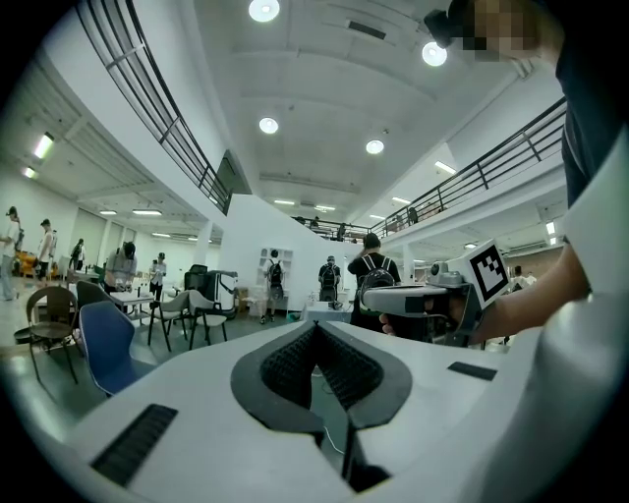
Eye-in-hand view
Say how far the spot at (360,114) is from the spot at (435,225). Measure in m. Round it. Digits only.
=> 4.5
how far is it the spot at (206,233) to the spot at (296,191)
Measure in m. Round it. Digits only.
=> 6.6
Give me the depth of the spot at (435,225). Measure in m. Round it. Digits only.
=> 3.8
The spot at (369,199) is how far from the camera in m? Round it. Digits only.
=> 8.5
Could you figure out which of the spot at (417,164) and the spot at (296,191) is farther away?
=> spot at (296,191)
